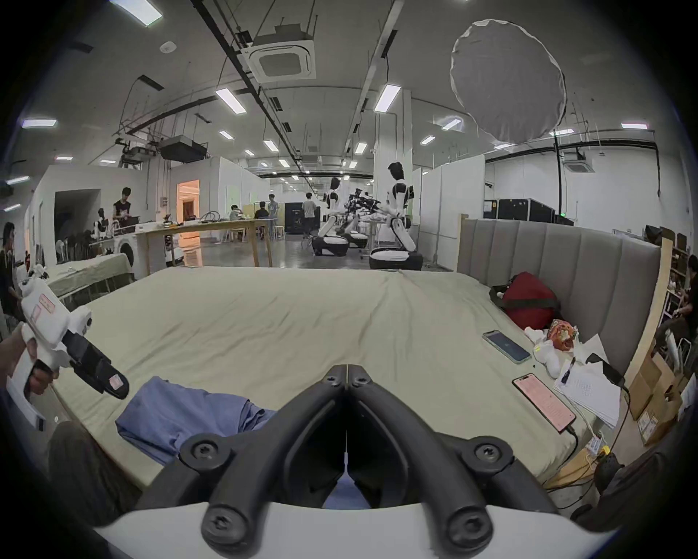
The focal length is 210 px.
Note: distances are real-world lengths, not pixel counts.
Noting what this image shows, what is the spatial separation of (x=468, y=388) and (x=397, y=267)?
7.629 feet

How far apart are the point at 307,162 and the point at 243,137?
2719 millimetres

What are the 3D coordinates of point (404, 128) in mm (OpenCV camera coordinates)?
(1660, -4536, 4990)

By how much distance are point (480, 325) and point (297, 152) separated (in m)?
8.910

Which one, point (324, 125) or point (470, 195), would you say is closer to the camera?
point (470, 195)

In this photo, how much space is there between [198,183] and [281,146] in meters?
3.347

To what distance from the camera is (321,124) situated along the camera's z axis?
20.366 ft

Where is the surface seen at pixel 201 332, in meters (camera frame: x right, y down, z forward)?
(-0.388, 0.138, 0.443)

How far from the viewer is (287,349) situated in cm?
42.5

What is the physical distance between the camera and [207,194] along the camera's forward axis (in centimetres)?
550.4

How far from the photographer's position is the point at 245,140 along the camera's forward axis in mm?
5784

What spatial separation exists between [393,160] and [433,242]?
3.406m

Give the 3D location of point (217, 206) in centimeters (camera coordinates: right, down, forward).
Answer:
(-434.5, -242.2, 563.3)

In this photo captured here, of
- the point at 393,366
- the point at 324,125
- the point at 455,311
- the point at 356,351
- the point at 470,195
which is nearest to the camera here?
the point at 393,366

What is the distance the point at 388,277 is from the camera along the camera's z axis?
1.033 m

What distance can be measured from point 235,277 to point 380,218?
3.371m

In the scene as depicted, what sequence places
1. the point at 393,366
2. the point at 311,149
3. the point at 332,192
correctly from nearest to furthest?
1. the point at 393,366
2. the point at 332,192
3. the point at 311,149

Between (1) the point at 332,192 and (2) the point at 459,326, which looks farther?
(1) the point at 332,192

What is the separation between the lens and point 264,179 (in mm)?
6889

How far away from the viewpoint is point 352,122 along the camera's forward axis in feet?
18.496

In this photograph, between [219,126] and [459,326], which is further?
[219,126]

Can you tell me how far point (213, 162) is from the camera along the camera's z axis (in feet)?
17.237

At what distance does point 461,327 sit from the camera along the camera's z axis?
53.2 centimetres
